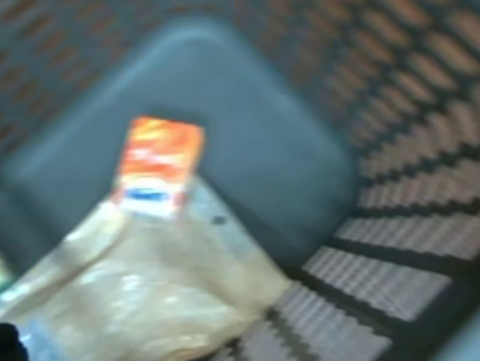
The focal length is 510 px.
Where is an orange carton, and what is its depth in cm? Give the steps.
Pixel: (163, 145)
Edge pixels: (145, 213), (170, 122)
Apparent size = sqrt((170 - 145)**2 + (213 - 122)**2) = 94 px
Actual size ~ 7.7 cm
Depth = focal length * actual size / apparent size = 510 * 7.7 / 94 = 41.8 cm
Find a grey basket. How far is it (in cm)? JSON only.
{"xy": [401, 52], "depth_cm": 28.0}
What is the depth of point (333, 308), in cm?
27.7
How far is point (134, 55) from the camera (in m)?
0.433
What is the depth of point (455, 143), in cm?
27.4
